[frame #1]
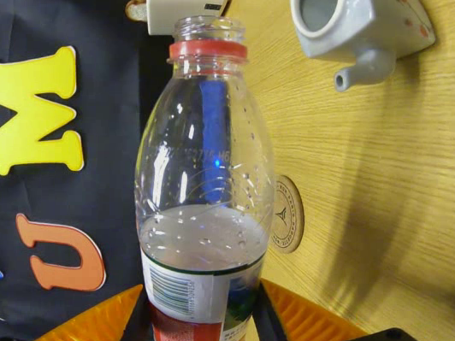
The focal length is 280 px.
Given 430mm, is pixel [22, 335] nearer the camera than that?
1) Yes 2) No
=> 2
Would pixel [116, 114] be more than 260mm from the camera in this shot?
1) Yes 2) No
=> 1
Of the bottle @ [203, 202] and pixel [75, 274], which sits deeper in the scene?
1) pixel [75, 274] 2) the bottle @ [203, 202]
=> 1
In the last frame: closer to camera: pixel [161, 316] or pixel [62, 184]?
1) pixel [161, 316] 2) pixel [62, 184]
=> 1
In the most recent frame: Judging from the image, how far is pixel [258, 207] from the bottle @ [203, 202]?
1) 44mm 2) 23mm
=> 2
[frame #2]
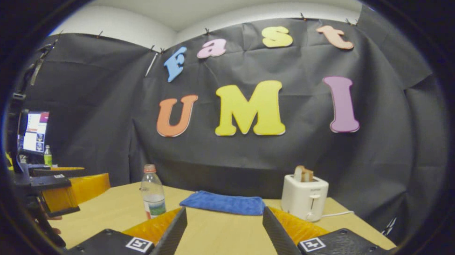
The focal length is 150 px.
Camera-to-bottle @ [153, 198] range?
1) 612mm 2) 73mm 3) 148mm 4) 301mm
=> 4
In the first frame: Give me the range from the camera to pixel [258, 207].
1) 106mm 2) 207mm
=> 1
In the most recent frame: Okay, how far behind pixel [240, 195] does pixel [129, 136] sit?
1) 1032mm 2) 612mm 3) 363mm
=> 3
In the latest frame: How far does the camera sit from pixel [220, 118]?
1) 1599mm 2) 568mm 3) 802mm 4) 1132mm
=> 3
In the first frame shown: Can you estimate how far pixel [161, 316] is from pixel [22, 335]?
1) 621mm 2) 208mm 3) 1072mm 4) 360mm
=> 3
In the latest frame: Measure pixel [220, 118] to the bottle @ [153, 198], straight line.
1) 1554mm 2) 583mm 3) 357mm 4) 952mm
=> 2
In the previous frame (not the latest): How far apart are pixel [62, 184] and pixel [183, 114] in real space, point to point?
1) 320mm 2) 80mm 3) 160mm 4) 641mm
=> 4
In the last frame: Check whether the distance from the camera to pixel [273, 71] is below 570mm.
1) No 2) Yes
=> 1
